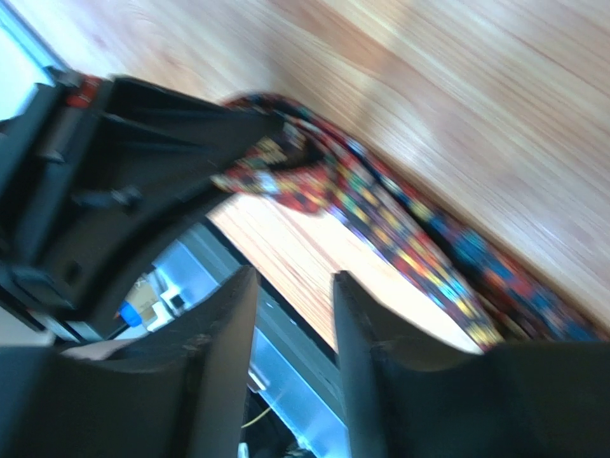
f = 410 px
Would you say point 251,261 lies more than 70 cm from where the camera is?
no
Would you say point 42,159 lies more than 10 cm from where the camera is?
yes
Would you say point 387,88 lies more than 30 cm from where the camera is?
no
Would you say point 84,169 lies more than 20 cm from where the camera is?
no
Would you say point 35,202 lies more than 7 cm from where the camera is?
yes
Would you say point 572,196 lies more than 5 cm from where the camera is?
yes
